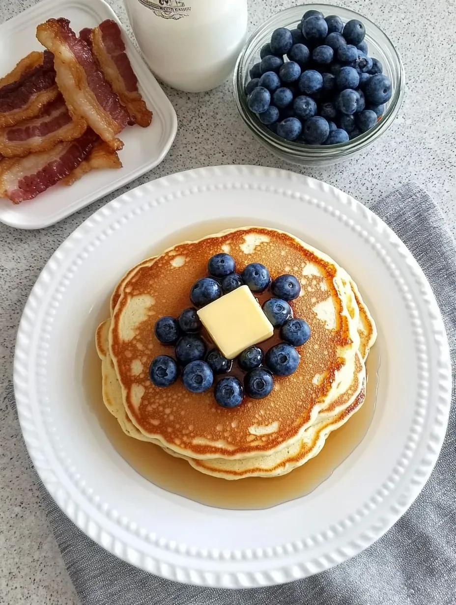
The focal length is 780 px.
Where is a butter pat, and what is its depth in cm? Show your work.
Location: (236, 322)
Endpoints: (198, 311), (273, 333)
Span in the image = √((273 - 198)² + (333 - 311)²) = 78 px
True span ≈ 4.3 cm
Distance = focal length · true span / span in the image = 780 · 4.3 / 78 = 43.0 cm
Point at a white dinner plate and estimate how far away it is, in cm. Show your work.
Location: (177, 516)
Endpoints: (17, 359), (447, 411)
Span in the image = √((447 - 17)² + (411 - 359)²) = 433 px
True span ≈ 26.4 cm
Distance = focal length · true span / span in the image = 780 · 26.4 / 433 = 47.6 cm
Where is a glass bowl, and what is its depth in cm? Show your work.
Location: (301, 148)
Endpoints: (236, 104), (403, 69)
Span in the image = √((403 - 236)² + (104 - 69)²) = 171 px
True span ≈ 11.1 cm
Distance = focal length · true span / span in the image = 780 · 11.1 / 171 = 50.6 cm
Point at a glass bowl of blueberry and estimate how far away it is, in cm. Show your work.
Location: (318, 84)
Endpoints: (234, 95), (403, 72)
Span in the image = √((403 - 234)² + (95 - 72)²) = 171 px
True span ≈ 10.6 cm
Distance = focal length · true span / span in the image = 780 · 10.6 / 171 = 48.4 cm
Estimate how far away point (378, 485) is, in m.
0.46
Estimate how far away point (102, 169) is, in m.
0.52
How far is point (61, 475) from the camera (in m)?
0.47
